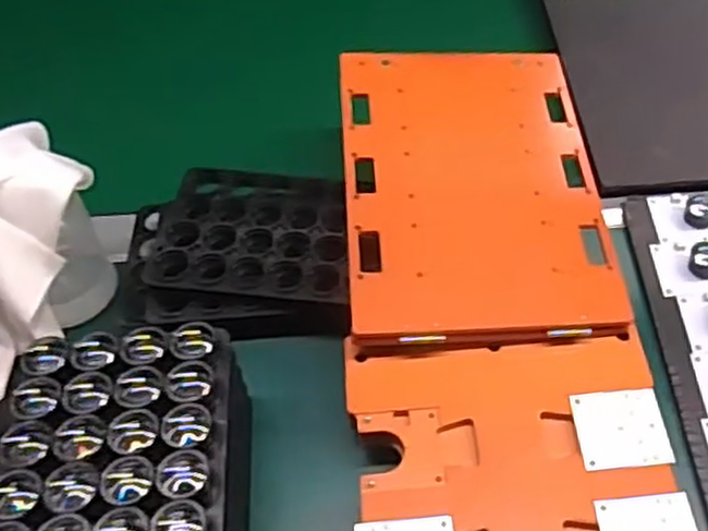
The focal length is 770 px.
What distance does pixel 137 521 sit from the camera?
1.112 ft

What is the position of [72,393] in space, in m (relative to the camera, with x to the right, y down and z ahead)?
(-0.130, 0.060, 0.380)

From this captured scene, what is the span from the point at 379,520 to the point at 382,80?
11.89 inches

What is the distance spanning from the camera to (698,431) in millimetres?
420

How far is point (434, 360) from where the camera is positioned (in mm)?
431

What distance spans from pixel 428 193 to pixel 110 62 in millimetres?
597

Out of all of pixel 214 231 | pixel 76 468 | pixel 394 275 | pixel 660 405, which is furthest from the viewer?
pixel 214 231

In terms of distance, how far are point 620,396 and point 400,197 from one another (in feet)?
0.579

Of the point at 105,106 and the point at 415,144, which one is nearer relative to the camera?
the point at 415,144

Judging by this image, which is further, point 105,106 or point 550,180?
point 105,106

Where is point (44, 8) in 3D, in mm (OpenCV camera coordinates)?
(-337, -283, 896)

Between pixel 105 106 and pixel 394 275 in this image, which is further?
pixel 105 106

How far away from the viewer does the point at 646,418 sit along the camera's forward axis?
0.397 meters

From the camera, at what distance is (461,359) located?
43.0 cm

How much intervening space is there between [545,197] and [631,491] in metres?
0.187

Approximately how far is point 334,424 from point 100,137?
0.681 m

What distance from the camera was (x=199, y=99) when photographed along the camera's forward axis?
950 millimetres

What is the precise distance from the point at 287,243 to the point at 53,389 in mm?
164

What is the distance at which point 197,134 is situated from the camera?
991 mm

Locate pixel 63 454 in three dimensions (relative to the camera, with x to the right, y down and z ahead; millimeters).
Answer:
(-128, 84, 362)

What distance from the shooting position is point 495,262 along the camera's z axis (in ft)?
1.477

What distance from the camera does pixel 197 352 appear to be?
390mm

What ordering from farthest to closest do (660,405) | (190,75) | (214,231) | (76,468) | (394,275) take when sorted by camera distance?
1. (190,75)
2. (214,231)
3. (394,275)
4. (660,405)
5. (76,468)
